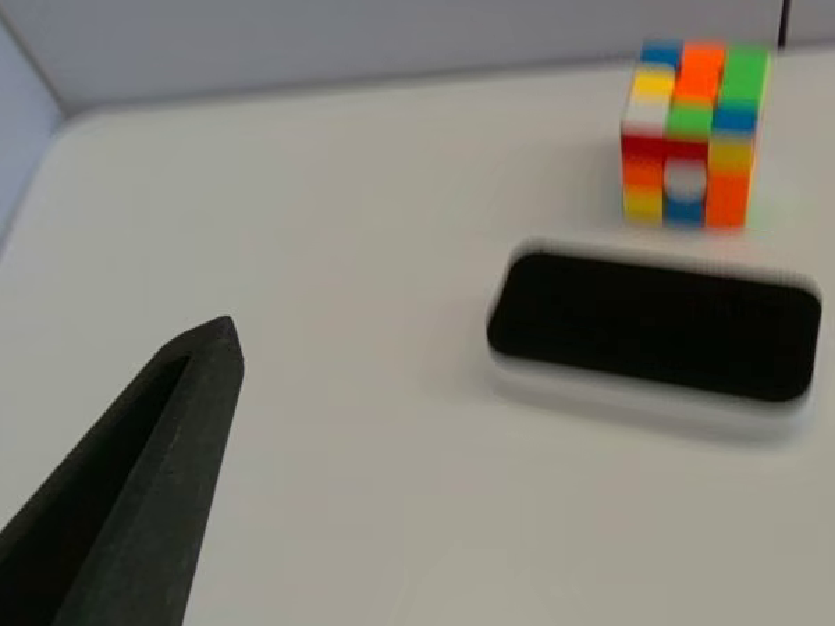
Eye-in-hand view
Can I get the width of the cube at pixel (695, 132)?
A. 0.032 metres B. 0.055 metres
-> B
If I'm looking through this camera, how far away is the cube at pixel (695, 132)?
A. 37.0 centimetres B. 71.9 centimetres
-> A
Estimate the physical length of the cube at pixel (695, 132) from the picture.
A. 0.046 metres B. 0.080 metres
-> B
